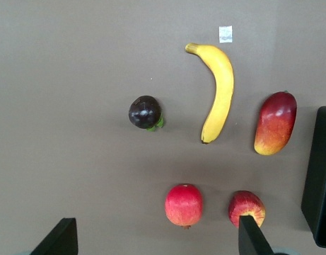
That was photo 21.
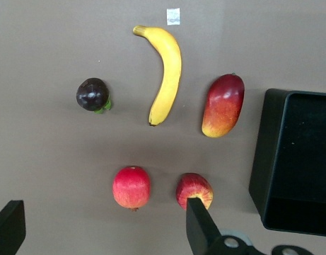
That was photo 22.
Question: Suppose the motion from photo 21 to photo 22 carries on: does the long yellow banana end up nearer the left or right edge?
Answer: left

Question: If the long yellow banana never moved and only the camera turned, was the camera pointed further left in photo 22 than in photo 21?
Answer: no

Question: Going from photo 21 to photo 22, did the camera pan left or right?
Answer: right

